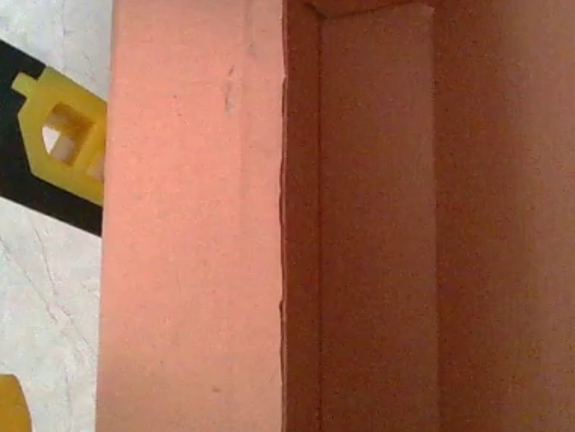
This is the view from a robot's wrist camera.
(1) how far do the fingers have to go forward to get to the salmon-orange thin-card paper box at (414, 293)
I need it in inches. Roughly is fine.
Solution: 3 in
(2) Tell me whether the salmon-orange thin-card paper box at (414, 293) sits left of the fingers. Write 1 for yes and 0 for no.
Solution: 0
